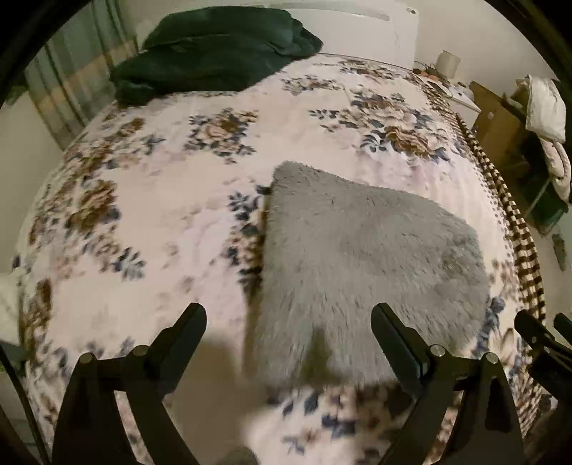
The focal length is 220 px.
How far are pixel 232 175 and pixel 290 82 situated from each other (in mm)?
450

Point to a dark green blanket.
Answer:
[215, 50]

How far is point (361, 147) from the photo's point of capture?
1.319ft

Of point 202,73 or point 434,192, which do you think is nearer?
point 434,192

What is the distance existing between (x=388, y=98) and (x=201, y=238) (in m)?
0.680

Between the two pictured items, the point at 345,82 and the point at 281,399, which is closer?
the point at 281,399

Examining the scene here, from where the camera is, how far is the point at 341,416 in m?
0.195

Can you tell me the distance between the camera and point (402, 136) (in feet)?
1.408

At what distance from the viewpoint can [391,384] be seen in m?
0.208

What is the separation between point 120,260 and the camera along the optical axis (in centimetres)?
29.2

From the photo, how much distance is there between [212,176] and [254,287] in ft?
0.722

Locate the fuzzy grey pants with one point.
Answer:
[361,258]

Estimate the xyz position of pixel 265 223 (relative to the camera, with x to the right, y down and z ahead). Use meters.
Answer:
(-0.033, -0.026, 0.320)

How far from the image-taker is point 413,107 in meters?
0.523

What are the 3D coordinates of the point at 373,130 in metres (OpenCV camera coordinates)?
(0.200, -0.257, 0.435)

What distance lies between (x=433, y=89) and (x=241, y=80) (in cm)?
85.3

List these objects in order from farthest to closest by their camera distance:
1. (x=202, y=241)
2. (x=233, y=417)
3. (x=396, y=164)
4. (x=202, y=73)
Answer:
(x=202, y=73) > (x=396, y=164) > (x=202, y=241) > (x=233, y=417)

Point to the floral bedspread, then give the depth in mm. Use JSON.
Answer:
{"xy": [150, 200], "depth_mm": 346}

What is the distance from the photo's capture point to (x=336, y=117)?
458 mm

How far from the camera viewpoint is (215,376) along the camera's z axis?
22.1 centimetres
